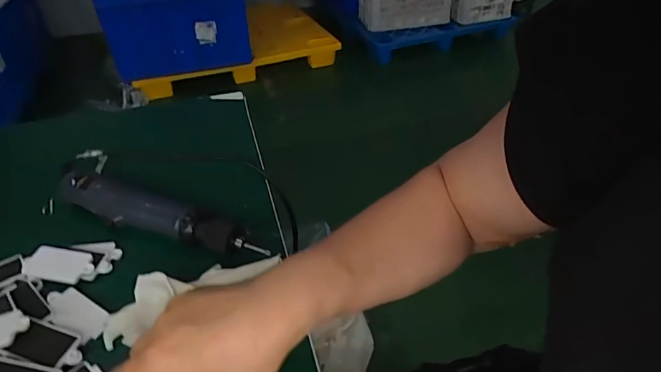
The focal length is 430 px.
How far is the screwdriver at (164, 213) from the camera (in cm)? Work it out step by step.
Opposite edges: (60, 183), (271, 254)
Actual size parallel to the image plane ≈ 23.6 cm
Size in pixels = √((271 - 60)² + (254 - 183)²) = 223 px
Depth = focal length · actual size / size in pixels = 430 · 23.6 / 223 = 45.5 cm
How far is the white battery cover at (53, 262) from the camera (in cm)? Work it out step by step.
Opposite edges: (24, 259), (93, 271)
Actual size parallel to the image plane ≈ 6.9 cm
Size in pixels = √((93 - 24)² + (271 - 259)²) = 70 px
Depth = focal length · actual size / size in pixels = 430 · 6.9 / 70 = 42.4 cm
